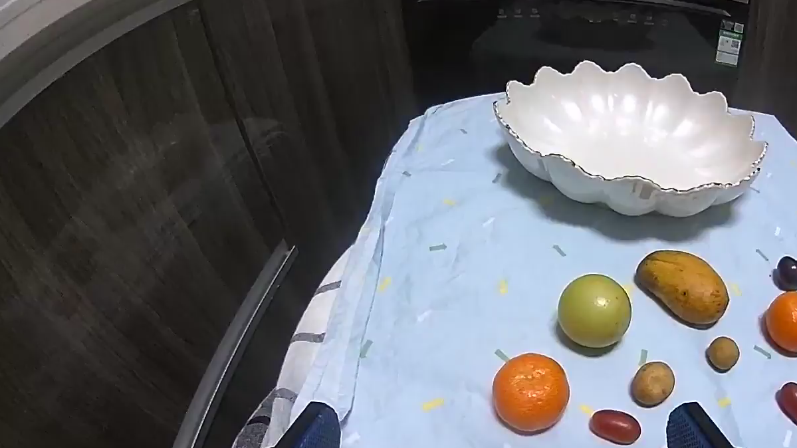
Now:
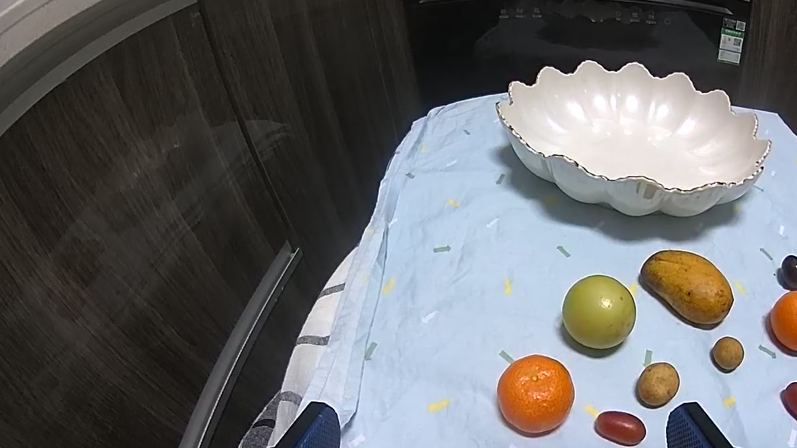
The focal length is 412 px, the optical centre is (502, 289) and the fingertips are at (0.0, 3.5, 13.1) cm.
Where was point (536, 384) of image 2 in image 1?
[531, 383]
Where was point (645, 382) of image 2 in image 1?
[640, 381]
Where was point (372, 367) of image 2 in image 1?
[367, 366]
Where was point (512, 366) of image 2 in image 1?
[507, 364]
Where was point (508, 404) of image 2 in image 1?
[503, 403]
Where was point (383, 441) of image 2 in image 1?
[378, 439]
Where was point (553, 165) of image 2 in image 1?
[550, 165]
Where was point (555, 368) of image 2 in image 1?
[550, 367]
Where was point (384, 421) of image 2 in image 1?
[379, 420]
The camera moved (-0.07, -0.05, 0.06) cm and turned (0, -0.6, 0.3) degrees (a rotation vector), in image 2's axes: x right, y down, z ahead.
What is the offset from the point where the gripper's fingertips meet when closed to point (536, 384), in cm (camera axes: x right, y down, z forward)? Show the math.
Same point in image 1: (531, 383)
Lens distortion: small
With the camera's turn undone = (531, 383) rotated by (0, 0.6, -0.3) degrees = (536, 383)
Shift in y = 383 - 384 = -1 px, too small to triangulate
Depth by eye ~ 22.2 cm
Right of the camera = (x - centre x) * depth / focal length = (536 - 502) * 22.2 / 412 = 1.8 cm
Down from the camera = (y - centre y) * depth / focal length = (384 - 289) * 22.2 / 412 = 5.1 cm
Offset = (right, down, depth) - fingertips = (1.8, 5.1, 22.2) - (0.0, 3.5, 13.1) = (1.8, 1.6, 9.1) cm
Between the fingers? no
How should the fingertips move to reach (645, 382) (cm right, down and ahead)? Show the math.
Same point in image 1: (640, 381)
Lens distortion: small
With the camera's turn undone = (640, 381) rotated by (0, 0.6, -0.3) degrees = (645, 381)
Shift in y = 381 - 382 = -1 px, too small to triangulate
Depth by eye ~ 23.4 cm
Right of the camera ~ 8.7 cm
Down from the camera ~ 5.6 cm
Offset = (right, down, depth) - fingertips = (8.7, 5.6, 23.4) - (0.0, 3.5, 13.1) = (8.7, 2.1, 10.3) cm
Between the fingers? no
